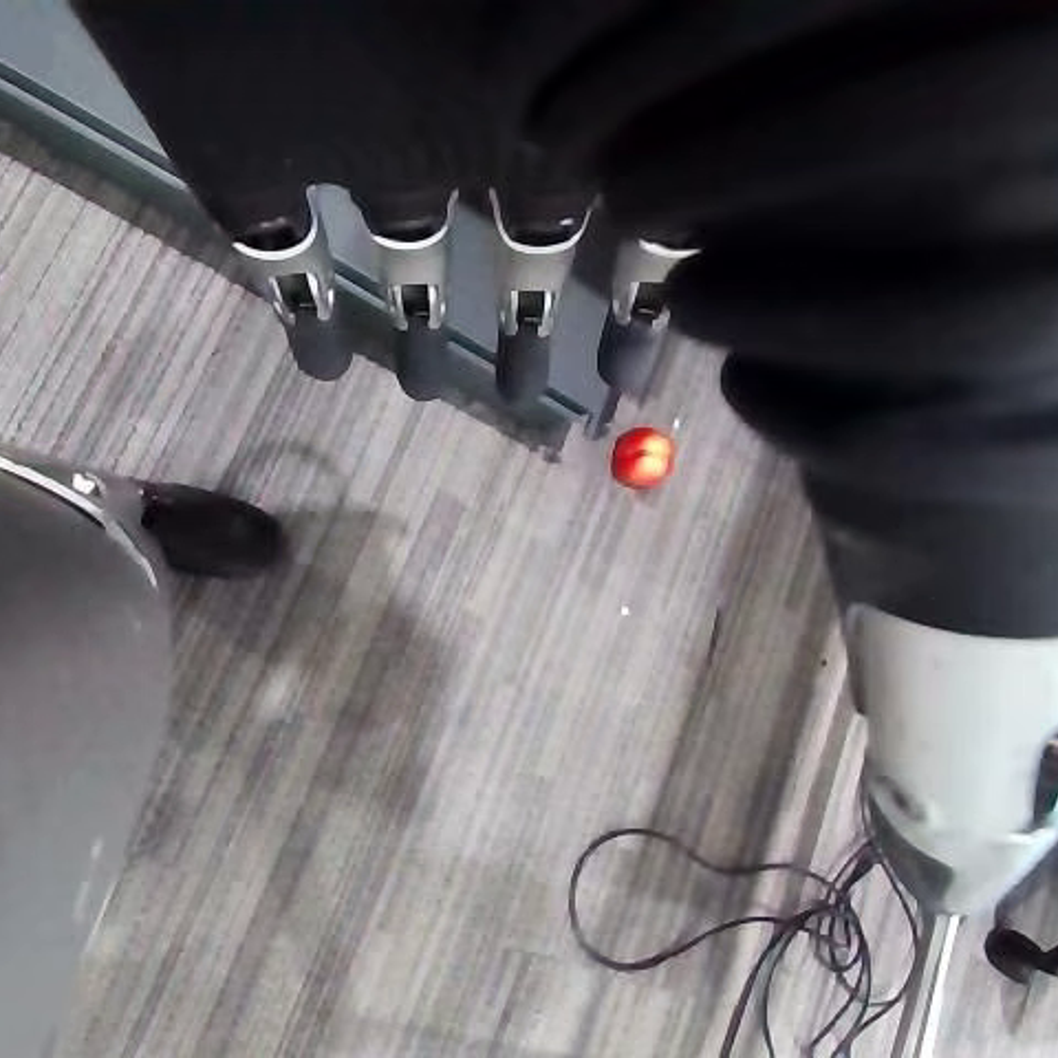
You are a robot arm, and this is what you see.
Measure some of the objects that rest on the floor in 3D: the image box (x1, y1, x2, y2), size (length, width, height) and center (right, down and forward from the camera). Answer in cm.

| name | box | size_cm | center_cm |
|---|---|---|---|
| black office chair base | [141, 483, 284, 580] | [10.2, 6.9, 4.9] | [-25.3, 0.3, 52.8] |

